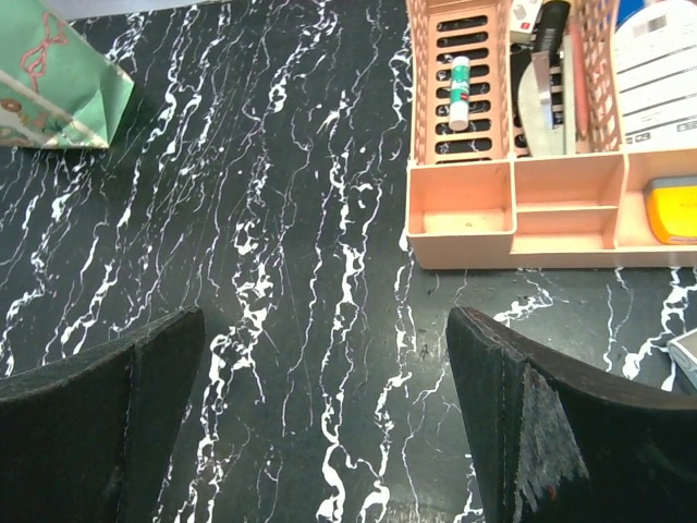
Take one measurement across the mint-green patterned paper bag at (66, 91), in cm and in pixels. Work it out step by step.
Actual span ≈ 15.5 cm
Opposite edges: (66, 23), (66, 147)
Span in pixels = 147 − 23 = 124 px
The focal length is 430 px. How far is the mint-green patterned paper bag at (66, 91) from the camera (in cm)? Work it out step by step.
Distance = focal length × actual span ÷ span in pixels = 430 × 15.5 ÷ 124 = 53.8 cm
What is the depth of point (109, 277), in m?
0.53
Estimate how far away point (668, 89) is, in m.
0.35
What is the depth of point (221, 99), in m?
0.57
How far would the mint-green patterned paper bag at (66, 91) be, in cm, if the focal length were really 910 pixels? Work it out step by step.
Distance = focal length × actual span ÷ span in pixels = 910 × 15.5 ÷ 124 = 113.8 cm
